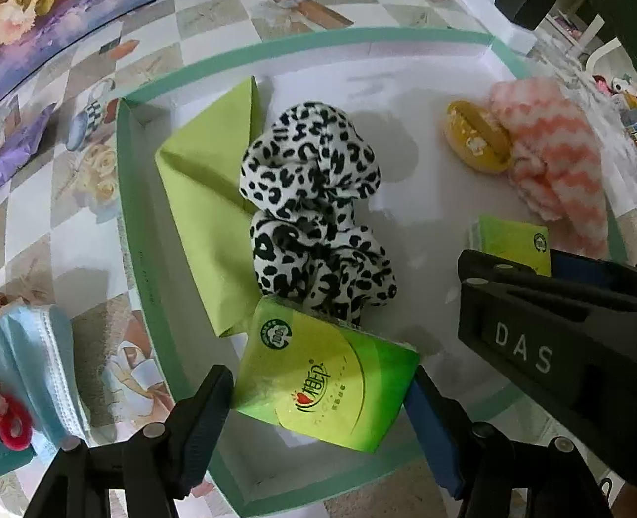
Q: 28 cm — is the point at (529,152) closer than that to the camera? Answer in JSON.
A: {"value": true}
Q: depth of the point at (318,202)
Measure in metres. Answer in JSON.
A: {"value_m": 0.122}
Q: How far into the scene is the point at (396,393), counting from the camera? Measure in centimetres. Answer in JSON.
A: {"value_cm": 10.0}
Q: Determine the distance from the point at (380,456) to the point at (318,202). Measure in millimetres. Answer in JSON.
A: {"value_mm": 118}
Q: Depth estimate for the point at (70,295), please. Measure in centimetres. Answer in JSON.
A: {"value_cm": 13.9}
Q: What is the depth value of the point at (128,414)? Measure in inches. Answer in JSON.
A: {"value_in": 4.9}
